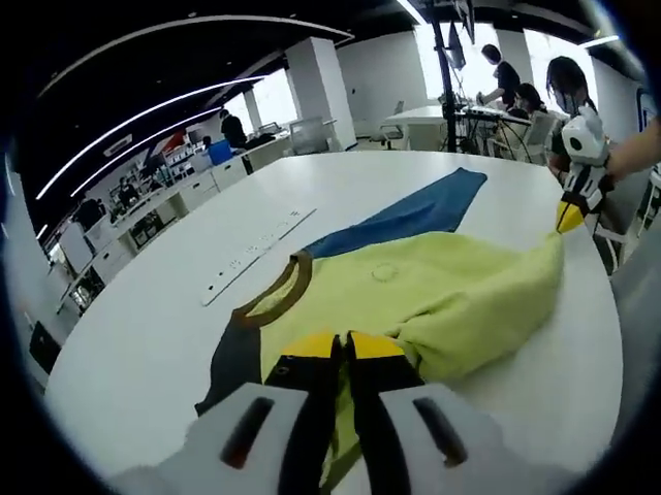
> Looking at this photo, would you say the surface at (x=390, y=196) is nearer to the camera than the surface at (x=415, y=288)?
no
> Is the surface at (x=353, y=77) more in the foreground than the surface at (x=311, y=285)?
no
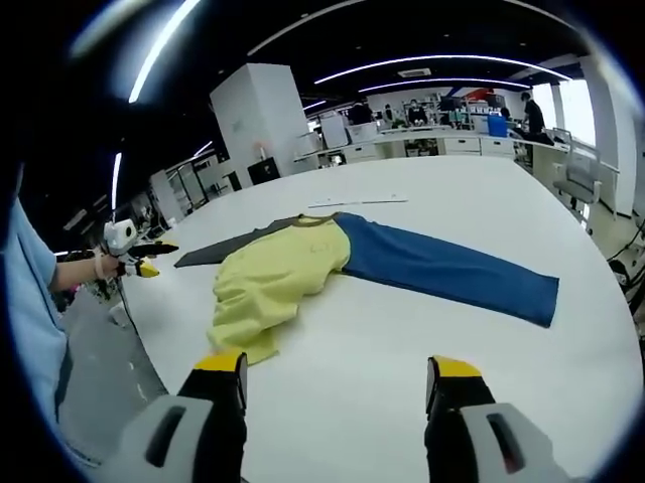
> Looking at this photo, would you say the surface at (x=303, y=264) is nearer to the camera than the surface at (x=338, y=120)?
yes
> Is the surface at (x=384, y=424) more in the foreground than the surface at (x=345, y=245)?
yes
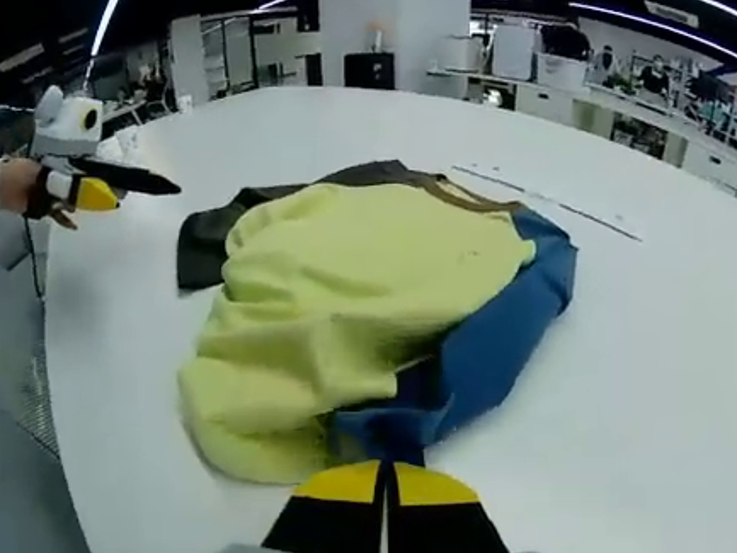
> Looking at this photo, would you say the surface at (x=479, y=182) is nearer to the camera than the surface at (x=608, y=507)?
no
> Is the surface at (x=271, y=361) more in the foreground than the surface at (x=182, y=235)?
yes
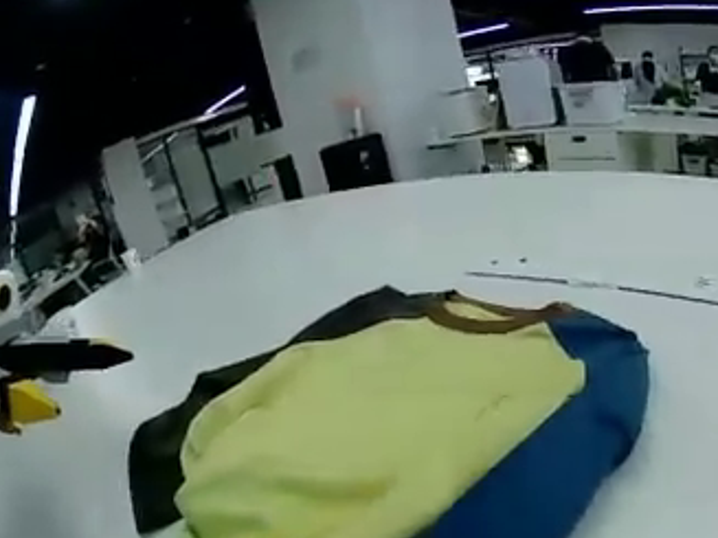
> Looking at this photo, would you say the surface at (x=387, y=126) is nearer to the camera than the surface at (x=165, y=233)?
yes
> Is the surface at (x=499, y=255) more in the foreground than the surface at (x=352, y=110)?
yes
